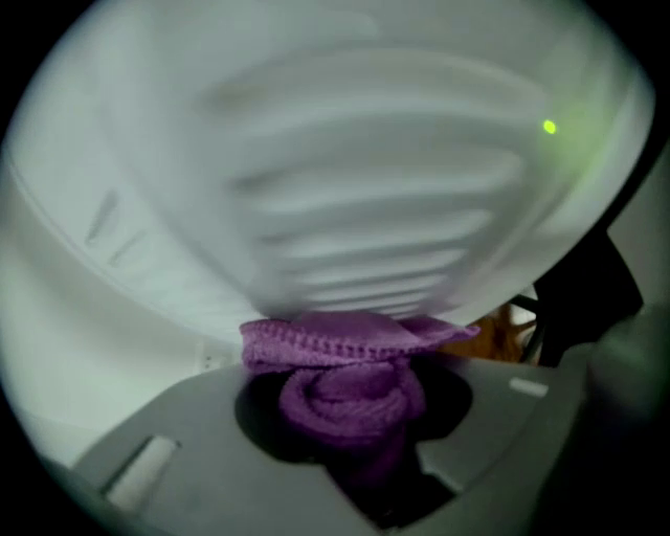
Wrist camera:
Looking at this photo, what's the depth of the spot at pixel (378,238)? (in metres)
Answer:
0.05
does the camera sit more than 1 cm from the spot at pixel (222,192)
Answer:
Yep.
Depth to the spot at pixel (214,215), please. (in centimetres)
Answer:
3
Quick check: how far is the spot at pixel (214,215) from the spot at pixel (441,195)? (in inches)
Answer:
2
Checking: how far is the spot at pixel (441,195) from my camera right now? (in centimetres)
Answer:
3
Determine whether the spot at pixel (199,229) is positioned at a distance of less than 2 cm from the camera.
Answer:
Nope.
